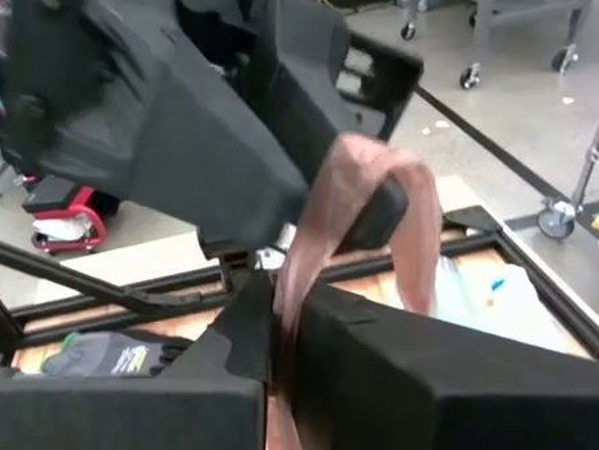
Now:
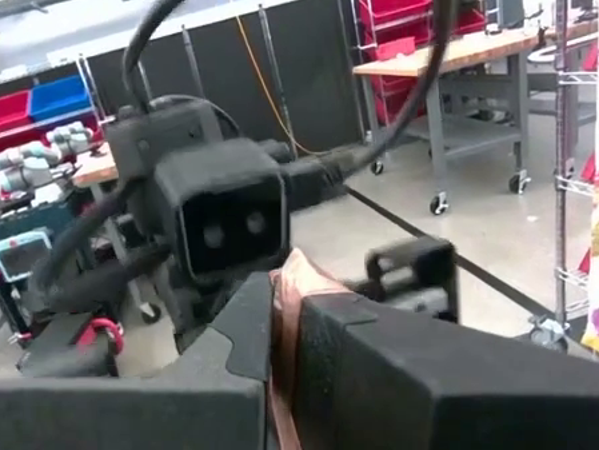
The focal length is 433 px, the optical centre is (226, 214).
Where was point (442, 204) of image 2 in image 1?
[473, 78]
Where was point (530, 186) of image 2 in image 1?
[574, 65]
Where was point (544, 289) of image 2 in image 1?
[565, 172]
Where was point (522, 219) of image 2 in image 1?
[557, 100]
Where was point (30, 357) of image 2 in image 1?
[34, 198]
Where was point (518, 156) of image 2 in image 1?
[572, 28]
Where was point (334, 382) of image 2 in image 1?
on the gripper
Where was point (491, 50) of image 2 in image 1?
out of view
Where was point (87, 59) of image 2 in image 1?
out of view
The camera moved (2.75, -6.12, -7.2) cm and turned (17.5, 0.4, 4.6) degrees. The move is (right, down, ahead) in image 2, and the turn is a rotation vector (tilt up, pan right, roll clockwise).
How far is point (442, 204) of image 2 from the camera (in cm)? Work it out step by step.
Match in image 1: (473, 78)
Lens distortion: small
With the camera's turn undone = (473, 78) rotated by (-17.5, -0.4, -4.6) degrees = (450, 197)
Parallax in x = 450 − 442 = 8 px, too small to triangulate
Depth ≈ 300.8 cm
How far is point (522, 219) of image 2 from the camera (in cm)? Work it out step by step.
Match in image 1: (557, 100)
Lens distortion: small
With the camera's turn undone = (557, 100) rotated by (-17.5, -0.4, -4.6) degrees = (535, 210)
Parallax in x = 535 − 522 = 13 px
Pixels from centre = 535 − 226 = 309 px
Depth = (focal length × move right − pixels from centre × move ahead) / parallax = (433 × 2.75 − 309 × (-7.2)) / 13 = (1190.75 − (-2224.8)) / 13 = 3415.55 / 13 = 262.7 cm
